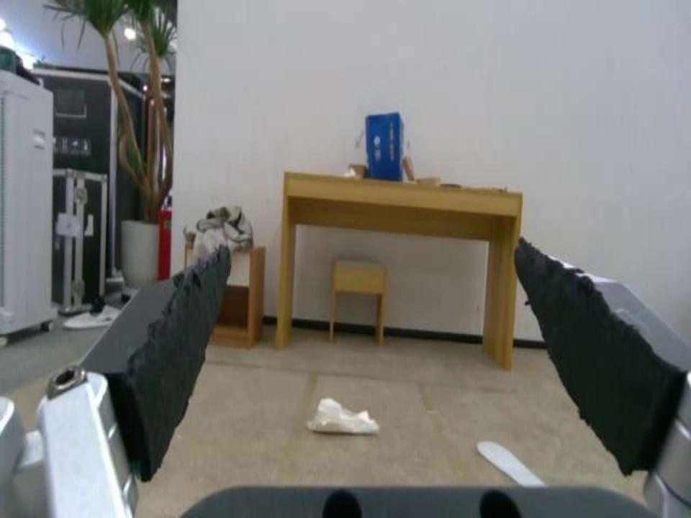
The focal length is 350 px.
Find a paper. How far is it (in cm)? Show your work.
Position in the image: (342, 417)
Opposite edges: (314, 415), (372, 418)
Apparent span = sqrt((372 - 314)**2 + (418 - 415)**2) = 58 px
Physical span ~ 21.3 cm
Depth = focal length * physical span / apparent span = 350 * 21.3 / 58 = 128.5 cm
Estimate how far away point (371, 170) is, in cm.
210.4
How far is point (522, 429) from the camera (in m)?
1.410
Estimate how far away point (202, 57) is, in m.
2.460
